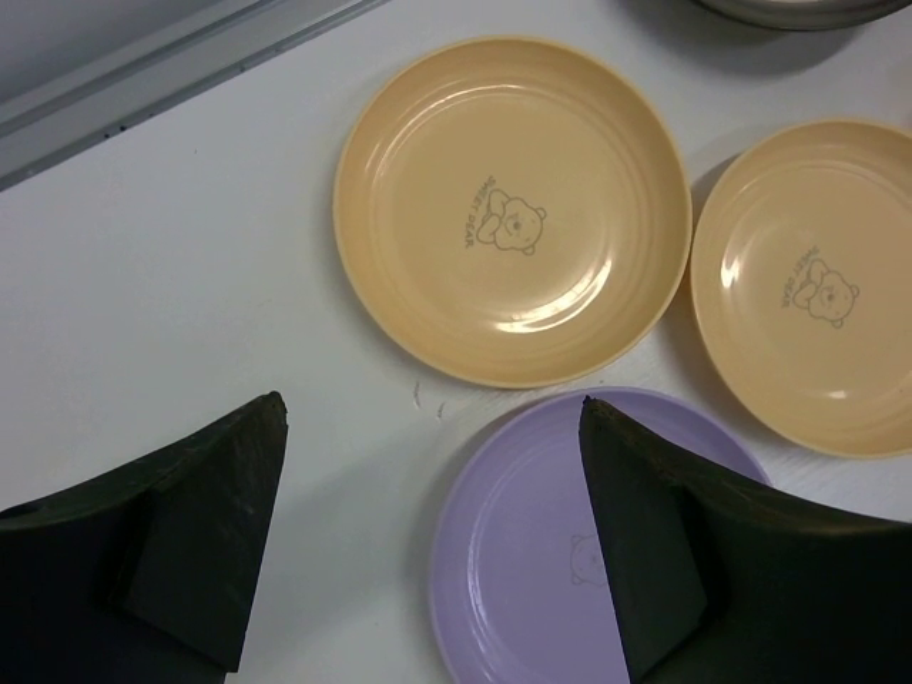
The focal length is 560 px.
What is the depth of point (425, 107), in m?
0.321
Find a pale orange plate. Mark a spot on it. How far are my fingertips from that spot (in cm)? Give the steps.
Where the fingertips would meet: at (436, 412), depth ~ 14.9 cm
Pale orange plate: at (510, 203), depth ~ 32.6 cm
Forward = object depth - fingertip depth = 32.6 - 14.9 = 17.7 cm
Right of the fingertips ~ 3.6 cm
Down from the fingertips ~ -10.0 cm
Total distance = sqrt(forward**2 + right**2 + down**2) = sqrt(17.7**2 + 3.6**2 + (-10.0)**2) = 20.6 cm
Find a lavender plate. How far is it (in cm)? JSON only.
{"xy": [520, 597], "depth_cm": 30.9}
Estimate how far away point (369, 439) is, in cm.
31.3
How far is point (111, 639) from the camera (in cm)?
7.3
